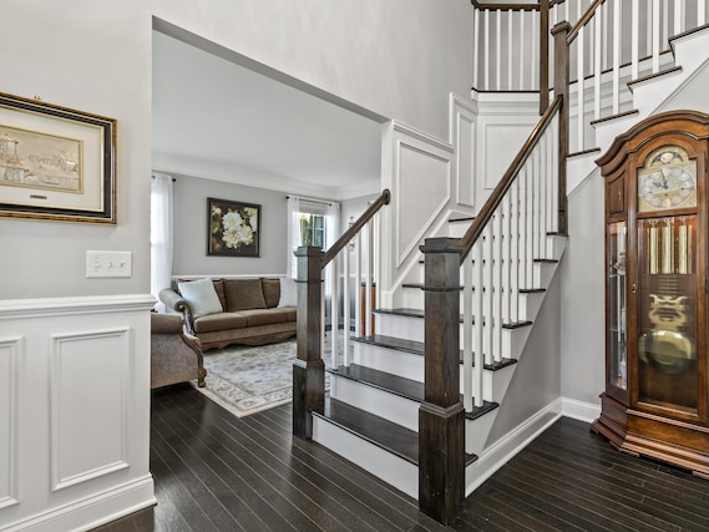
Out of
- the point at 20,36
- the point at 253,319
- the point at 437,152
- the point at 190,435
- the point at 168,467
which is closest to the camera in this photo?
the point at 20,36

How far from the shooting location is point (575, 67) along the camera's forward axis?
12.4ft

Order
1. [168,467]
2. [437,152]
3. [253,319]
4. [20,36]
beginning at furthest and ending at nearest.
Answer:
[253,319] → [437,152] → [168,467] → [20,36]

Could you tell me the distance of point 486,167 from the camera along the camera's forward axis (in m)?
3.66

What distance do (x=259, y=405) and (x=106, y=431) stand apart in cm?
139

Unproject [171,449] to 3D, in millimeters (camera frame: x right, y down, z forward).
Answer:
(-1099, 1102, 2336)

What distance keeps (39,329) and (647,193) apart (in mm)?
3034

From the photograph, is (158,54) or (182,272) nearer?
(158,54)

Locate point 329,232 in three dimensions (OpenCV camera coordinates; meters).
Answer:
(-0.48, -0.67, 7.57)

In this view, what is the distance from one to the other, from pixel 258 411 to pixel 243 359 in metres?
1.71

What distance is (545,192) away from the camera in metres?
2.58

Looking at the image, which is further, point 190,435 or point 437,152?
point 437,152

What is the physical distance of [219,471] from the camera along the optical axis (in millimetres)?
2078

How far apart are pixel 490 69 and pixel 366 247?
2.57 meters

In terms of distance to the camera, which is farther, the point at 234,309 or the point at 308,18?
the point at 234,309

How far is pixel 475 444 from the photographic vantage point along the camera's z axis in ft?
6.11

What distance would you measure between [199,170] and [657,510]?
6.06m

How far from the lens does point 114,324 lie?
5.67 feet

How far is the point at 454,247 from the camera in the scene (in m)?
1.63

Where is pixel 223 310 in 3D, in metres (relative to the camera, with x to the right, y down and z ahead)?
(-1.82, 0.63, 5.39)

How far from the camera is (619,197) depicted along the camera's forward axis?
2.26 meters

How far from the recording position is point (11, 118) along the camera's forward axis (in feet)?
4.89

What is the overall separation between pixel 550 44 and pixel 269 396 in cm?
418
